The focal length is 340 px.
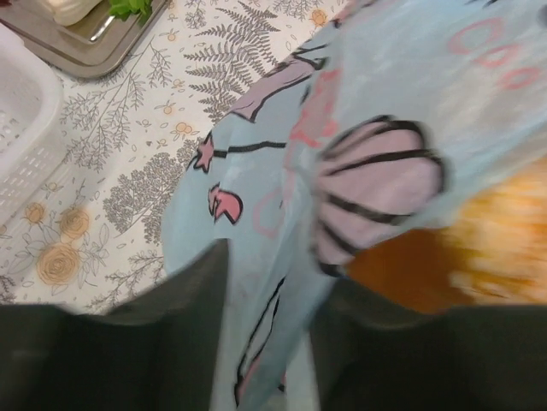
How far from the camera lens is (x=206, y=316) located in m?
0.096

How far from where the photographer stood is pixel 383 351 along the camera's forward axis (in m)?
0.049

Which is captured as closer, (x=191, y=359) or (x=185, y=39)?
(x=191, y=359)

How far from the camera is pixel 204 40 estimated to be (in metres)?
0.374

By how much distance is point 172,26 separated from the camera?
373 millimetres

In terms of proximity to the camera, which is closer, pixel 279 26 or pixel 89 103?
pixel 89 103

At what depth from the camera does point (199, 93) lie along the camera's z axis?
0.361m

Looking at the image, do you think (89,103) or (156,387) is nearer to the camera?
(156,387)

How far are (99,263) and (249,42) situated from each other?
285 mm

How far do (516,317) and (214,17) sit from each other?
0.425 m

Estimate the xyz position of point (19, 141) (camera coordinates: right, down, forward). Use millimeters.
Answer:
(-171, -46, 229)

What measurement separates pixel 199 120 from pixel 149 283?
17.4 centimetres

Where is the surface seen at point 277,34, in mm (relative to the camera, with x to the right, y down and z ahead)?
(12, -201, 385)

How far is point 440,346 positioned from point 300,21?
1.397 ft

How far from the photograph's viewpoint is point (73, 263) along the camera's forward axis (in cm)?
31.5

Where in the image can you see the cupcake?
(487, 241)

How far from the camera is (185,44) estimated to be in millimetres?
371

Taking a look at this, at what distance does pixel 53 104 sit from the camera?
23.6cm
